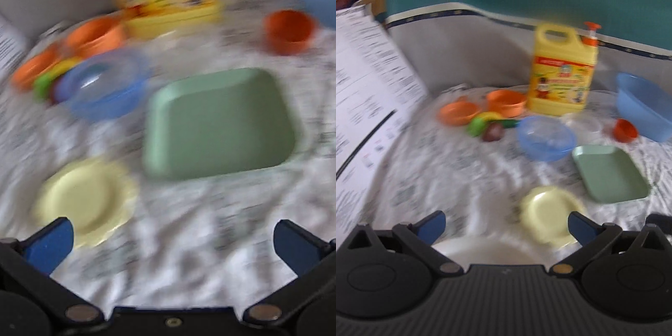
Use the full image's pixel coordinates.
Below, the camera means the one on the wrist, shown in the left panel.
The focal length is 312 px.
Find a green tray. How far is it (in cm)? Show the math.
Position in the image: (220, 125)
Edge pixels: (144, 135), (291, 112)
Apparent size = sqrt((291 - 144)**2 + (135 - 112)**2) = 149 px
Physical size ~ 15.4 cm
Distance = focal length * physical size / apparent size = 312 * 15.4 / 149 = 32.2 cm
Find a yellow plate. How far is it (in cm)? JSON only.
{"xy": [85, 195], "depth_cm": 29.2}
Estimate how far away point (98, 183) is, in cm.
29.7
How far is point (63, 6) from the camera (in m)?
0.608
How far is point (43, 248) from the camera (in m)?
0.100
